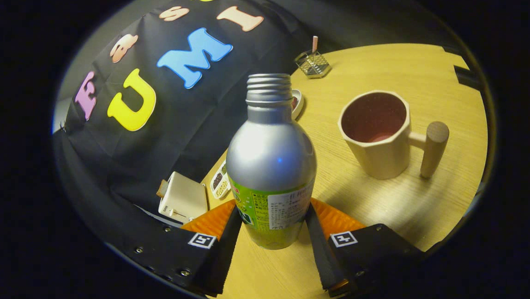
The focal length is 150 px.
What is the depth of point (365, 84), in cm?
27.6
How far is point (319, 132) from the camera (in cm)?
27.8
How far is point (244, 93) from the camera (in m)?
0.69
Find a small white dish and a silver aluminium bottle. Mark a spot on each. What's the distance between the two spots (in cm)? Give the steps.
Small white dish: pixel (297, 93), depth ≈ 40.7 cm
Silver aluminium bottle: pixel (270, 154), depth ≈ 8.2 cm
Gap across the image ≈ 17.5 cm
Depth gap = 40.7 - 8.2 = 32.5 cm
Distance = √(gap across the image² + depth gap²) = √(17.5² + 32.5²) = 36.9 cm
